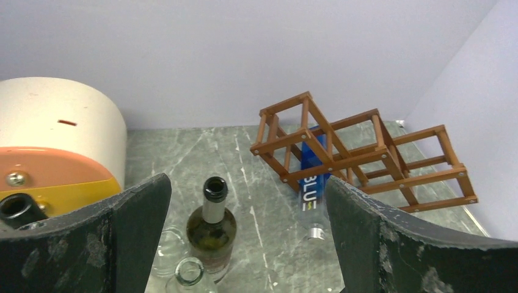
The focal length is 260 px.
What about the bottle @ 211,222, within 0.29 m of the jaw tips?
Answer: Yes
